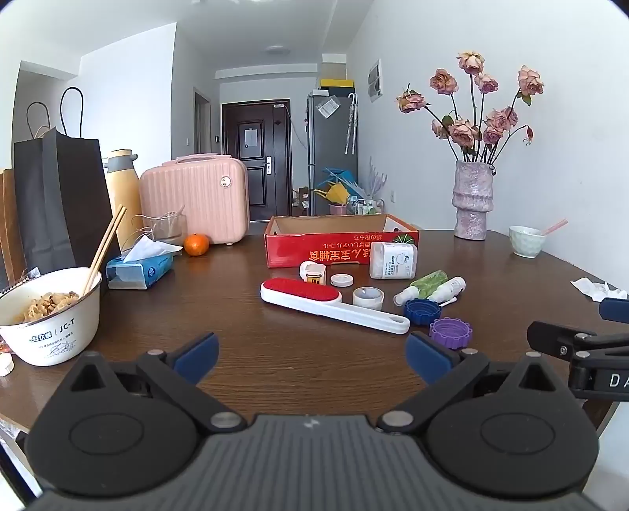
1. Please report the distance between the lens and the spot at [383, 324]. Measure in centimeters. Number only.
36.2
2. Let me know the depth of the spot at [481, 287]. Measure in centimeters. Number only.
48.3
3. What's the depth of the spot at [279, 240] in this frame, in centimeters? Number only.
58.3
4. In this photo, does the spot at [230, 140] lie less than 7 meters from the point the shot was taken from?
Yes
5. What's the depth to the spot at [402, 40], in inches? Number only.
60.3
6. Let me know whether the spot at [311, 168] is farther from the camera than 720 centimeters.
No
